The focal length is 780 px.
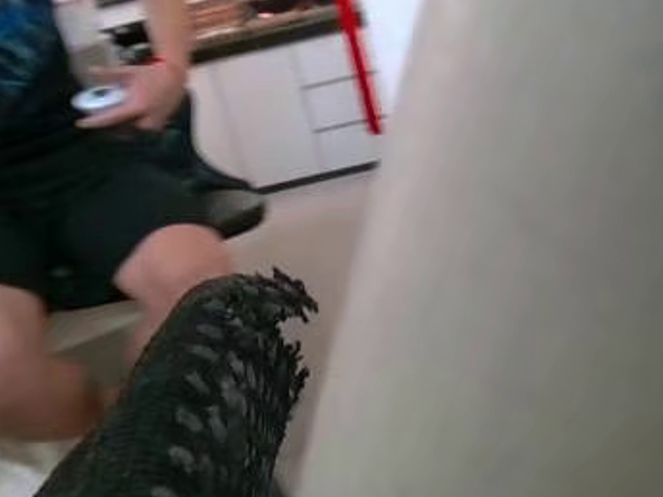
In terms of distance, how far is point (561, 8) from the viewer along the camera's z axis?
0.07m

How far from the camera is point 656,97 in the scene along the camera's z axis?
0.215 ft

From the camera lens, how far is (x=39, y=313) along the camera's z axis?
1.10 m

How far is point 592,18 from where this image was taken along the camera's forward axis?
6.7cm

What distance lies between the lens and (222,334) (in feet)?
0.29

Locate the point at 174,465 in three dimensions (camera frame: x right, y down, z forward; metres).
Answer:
(-0.013, 0.018, 0.065)

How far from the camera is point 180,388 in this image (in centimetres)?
7.2

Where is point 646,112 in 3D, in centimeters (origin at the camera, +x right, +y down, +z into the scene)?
(2.8, -1.2, 6.6)

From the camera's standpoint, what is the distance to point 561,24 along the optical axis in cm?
6.8

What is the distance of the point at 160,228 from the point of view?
3.693ft

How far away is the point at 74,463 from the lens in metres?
0.07
